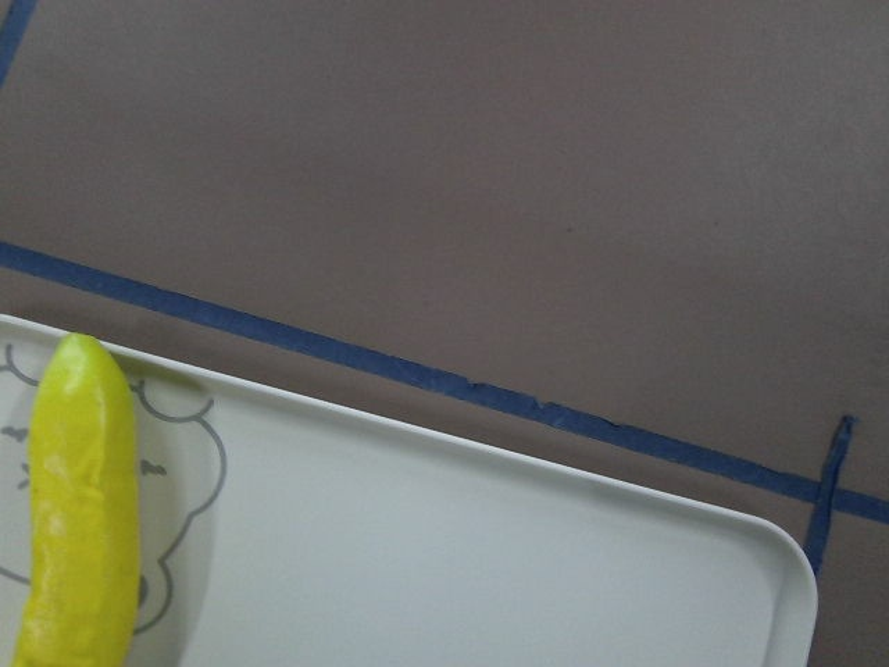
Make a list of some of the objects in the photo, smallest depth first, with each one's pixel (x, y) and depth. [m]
1. yellow banana: [81, 610], 0.224 m
2. white tray: [281, 528], 0.263 m

